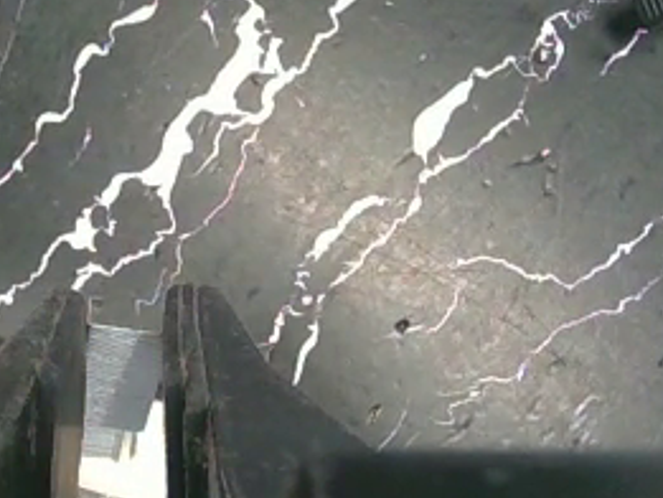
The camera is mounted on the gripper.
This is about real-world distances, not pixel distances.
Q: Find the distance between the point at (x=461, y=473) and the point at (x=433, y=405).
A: A straight line from the point at (x=461, y=473) to the point at (x=433, y=405) would be 0.261 m long.
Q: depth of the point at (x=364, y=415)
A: By my estimate, the point at (x=364, y=415) is 0.293 m from the camera.
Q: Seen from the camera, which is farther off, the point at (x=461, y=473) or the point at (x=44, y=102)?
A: Checking the point at (x=461, y=473) against the point at (x=44, y=102), the farther from the camera turns out to be the point at (x=44, y=102).
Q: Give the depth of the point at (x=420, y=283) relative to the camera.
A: The distance from the camera to the point at (x=420, y=283) is 0.294 m.
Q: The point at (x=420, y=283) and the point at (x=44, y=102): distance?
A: The 3D distance between the point at (x=420, y=283) and the point at (x=44, y=102) comes to 0.123 m.
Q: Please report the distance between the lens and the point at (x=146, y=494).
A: The point at (x=146, y=494) is at a depth of 0.281 m.
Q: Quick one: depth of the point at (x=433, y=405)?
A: The point at (x=433, y=405) sits 0.293 m from the camera.
